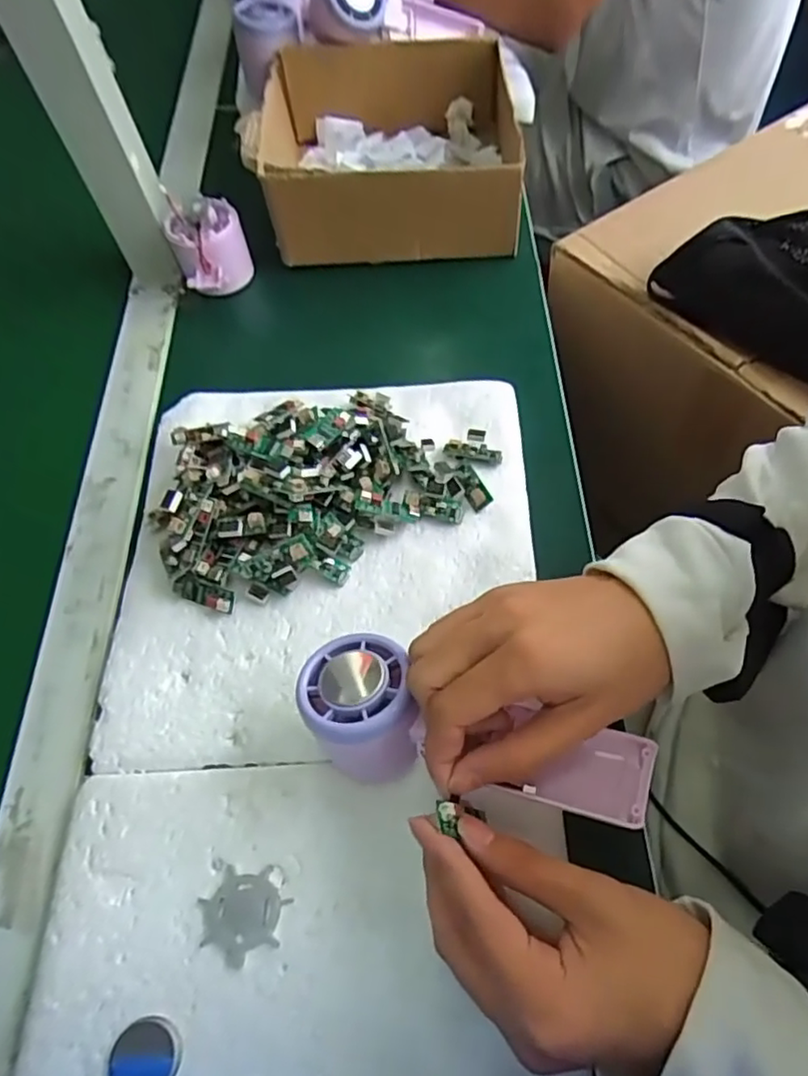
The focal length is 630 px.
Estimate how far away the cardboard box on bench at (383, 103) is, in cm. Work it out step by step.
Edges: (258, 151), (524, 151)
Actual size: about 23.1 cm
Size in pixels = 524 - 258 = 266 px
Distance from the camera = focal length * actual size / size in pixels = 630 * 23.1 / 266 = 54.7 cm
